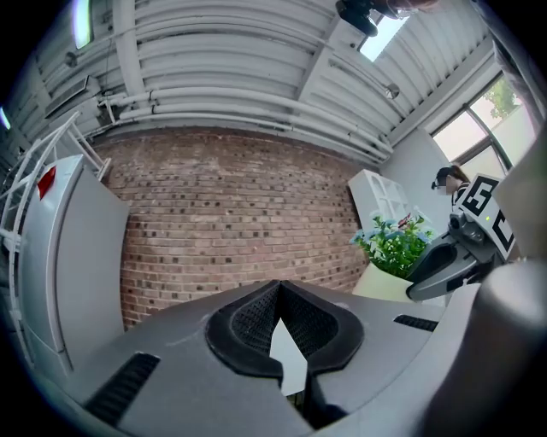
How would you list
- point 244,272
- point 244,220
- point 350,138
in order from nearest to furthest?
point 244,272, point 244,220, point 350,138

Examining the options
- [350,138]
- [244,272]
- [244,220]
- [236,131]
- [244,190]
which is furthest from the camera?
[350,138]

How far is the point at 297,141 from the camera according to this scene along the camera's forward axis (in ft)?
4.815

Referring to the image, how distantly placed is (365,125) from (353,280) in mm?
2232

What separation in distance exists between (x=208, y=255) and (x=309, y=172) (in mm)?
1214

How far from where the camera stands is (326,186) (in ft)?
4.354

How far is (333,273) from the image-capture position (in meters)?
1.004

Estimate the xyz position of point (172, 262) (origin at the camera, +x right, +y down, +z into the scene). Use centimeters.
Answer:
(-67.7, 29.1, 68.6)

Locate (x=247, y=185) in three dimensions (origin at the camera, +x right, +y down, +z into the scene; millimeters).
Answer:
(-237, -269, 1039)

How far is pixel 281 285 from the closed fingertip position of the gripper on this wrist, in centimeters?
1.3

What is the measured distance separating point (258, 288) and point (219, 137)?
147.0 cm

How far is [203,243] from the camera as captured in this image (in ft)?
2.604

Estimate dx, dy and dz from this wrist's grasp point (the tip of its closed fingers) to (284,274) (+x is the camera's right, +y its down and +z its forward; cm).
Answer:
(5.0, 35.5, 77.7)

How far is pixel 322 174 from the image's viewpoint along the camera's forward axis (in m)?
1.375

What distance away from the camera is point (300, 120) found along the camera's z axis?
118.7cm

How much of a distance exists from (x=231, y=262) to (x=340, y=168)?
1662 mm

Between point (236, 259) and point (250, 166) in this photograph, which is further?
point (250, 166)

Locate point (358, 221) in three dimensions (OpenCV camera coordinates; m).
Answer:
(0.927, 0.039, 1.311)

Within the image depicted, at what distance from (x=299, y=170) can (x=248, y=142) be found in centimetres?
60.6

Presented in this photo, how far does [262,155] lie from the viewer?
3.946 ft

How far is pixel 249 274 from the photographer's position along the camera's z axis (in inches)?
32.26

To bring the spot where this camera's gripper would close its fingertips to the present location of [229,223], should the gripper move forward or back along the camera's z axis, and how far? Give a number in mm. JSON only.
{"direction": "forward", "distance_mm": 785}

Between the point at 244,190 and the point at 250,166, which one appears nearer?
the point at 244,190

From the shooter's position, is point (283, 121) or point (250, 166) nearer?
point (250, 166)

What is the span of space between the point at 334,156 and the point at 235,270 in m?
1.810

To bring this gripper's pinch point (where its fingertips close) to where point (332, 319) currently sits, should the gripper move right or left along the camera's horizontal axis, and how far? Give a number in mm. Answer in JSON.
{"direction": "right", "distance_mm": 20}

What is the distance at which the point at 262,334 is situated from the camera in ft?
0.241
